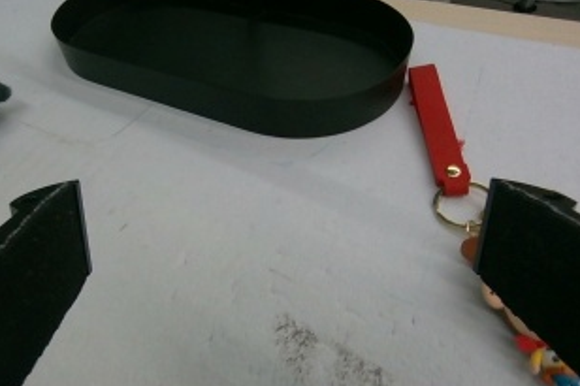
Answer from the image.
Could you tell me the width of the red strap @ (x=449, y=168) in centimeters?
~2 cm

How far from the camera would you say the red strap @ (x=449, y=168) is in centimeters?
~22 cm

